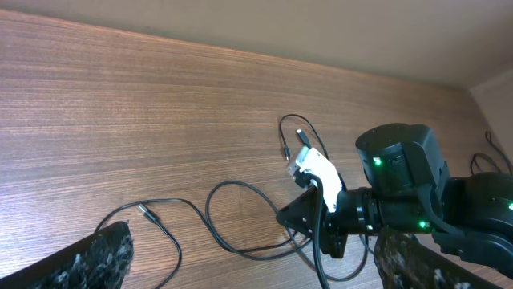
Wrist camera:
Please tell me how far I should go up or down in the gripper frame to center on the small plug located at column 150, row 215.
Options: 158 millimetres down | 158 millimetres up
158 millimetres down
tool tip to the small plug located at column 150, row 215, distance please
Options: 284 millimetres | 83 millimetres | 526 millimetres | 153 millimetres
284 millimetres
